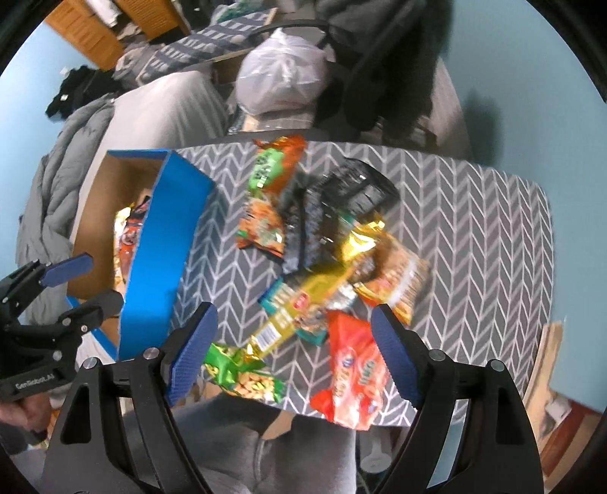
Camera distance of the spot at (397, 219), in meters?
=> 0.292 m
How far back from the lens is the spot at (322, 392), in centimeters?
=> 24.7 cm
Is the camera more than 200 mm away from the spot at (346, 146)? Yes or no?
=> yes
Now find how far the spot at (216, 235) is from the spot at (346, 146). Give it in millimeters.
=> 239 mm
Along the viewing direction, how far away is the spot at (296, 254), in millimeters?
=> 266 mm
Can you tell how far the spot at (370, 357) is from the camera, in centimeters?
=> 24.3 cm
